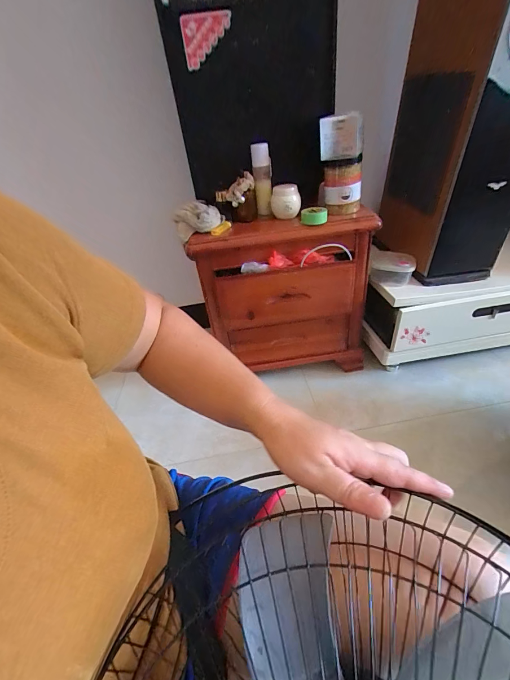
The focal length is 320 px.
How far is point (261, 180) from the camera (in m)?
0.78
